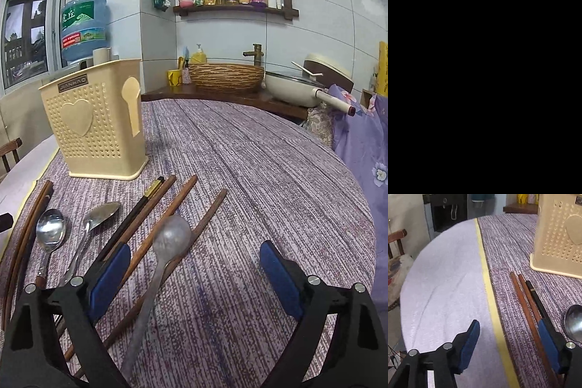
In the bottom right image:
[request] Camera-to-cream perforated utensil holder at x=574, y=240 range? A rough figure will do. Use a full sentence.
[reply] The photo places the cream perforated utensil holder at x=574, y=240 at a depth of 150 millimetres.
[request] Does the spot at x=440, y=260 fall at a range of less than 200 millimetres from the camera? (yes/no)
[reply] no
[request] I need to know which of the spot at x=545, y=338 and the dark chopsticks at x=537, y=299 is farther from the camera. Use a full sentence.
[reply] Looking at the spot at x=545, y=338 and the dark chopsticks at x=537, y=299, the one further back is the dark chopsticks at x=537, y=299.
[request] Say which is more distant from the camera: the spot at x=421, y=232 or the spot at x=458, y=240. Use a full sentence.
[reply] Of the pair the spot at x=421, y=232 and the spot at x=458, y=240, the one farther out is the spot at x=421, y=232.
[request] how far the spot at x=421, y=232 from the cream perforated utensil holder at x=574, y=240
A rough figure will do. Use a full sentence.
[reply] The cream perforated utensil holder at x=574, y=240 lies at a distance from the spot at x=421, y=232 of about 942 millimetres.
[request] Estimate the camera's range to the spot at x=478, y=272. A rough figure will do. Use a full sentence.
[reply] The z-distance from the camera to the spot at x=478, y=272 is 221 millimetres.
